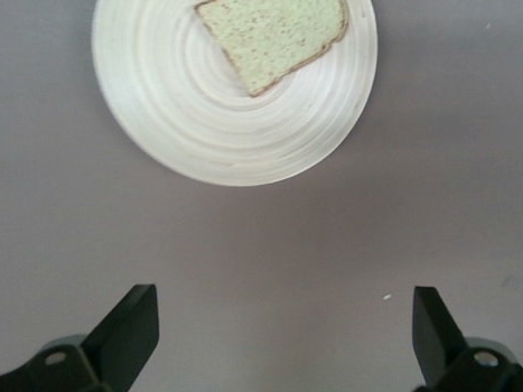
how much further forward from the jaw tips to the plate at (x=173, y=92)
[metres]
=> Approximately 0.334 metres
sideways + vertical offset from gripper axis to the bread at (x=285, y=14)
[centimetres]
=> Left by 2.0 centimetres and up by 17.8 centimetres
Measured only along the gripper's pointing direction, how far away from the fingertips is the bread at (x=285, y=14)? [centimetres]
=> Approximately 31.5 centimetres
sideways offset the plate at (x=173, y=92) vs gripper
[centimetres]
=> Left by 14.8 centimetres
